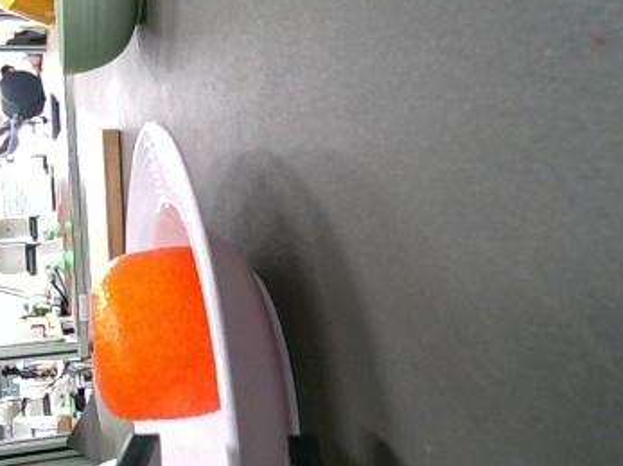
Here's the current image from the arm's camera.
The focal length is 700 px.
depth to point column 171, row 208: 269 mm.
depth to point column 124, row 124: 592 mm.
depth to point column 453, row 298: 137 mm.
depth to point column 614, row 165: 98 mm.
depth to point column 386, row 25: 154 mm.
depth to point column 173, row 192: 246 mm.
